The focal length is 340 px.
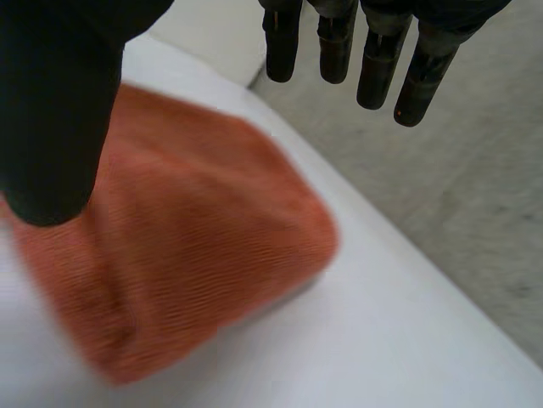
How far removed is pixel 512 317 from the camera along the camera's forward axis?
0.559 m

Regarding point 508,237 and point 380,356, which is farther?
point 508,237

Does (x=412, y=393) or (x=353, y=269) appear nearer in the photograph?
(x=412, y=393)

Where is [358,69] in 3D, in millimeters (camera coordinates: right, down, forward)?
(204, -300, 758)

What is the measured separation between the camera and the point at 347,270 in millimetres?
357

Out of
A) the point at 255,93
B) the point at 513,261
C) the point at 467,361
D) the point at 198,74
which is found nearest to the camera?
the point at 467,361

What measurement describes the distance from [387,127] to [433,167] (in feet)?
0.423

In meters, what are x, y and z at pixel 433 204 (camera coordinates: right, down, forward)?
(0.321, 0.006, 0.646)

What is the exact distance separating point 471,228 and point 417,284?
0.218 metres

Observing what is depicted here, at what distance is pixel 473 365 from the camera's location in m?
0.362

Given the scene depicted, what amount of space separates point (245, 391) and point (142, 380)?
54 mm

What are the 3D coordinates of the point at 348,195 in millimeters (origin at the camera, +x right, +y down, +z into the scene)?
(154, -10, 646)

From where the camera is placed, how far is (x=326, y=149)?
31.36 inches

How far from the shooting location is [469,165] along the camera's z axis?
0.613 meters

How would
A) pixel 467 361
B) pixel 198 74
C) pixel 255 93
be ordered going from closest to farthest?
pixel 467 361
pixel 198 74
pixel 255 93

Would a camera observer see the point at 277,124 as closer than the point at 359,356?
No

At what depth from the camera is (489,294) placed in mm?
581

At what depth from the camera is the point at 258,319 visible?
0.218 meters

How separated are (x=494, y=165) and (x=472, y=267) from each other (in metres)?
0.186

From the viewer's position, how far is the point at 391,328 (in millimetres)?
315

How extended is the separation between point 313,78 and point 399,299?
0.614m

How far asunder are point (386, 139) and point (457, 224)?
222mm

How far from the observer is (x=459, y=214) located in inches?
24.30
